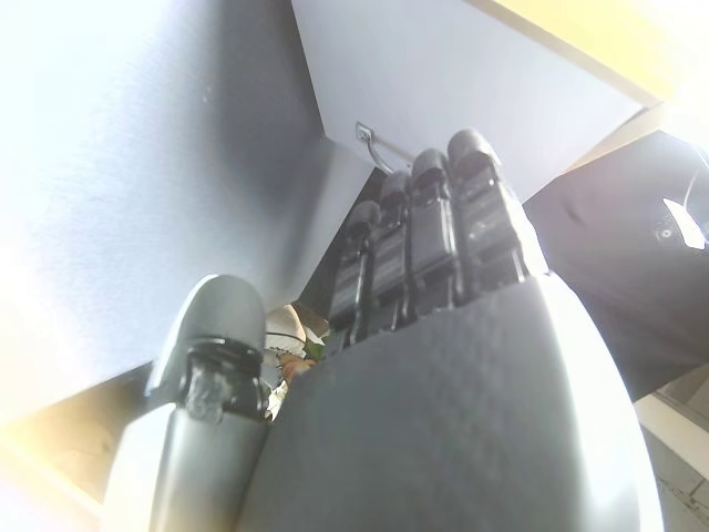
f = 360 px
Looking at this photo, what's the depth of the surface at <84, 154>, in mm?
~212 mm
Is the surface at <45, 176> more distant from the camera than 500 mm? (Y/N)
N
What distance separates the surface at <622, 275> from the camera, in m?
~0.955 m
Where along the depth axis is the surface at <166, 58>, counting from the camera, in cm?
~22.2 cm
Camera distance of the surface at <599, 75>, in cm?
~17.6 cm
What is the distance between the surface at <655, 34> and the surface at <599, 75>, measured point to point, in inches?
~1.1 in
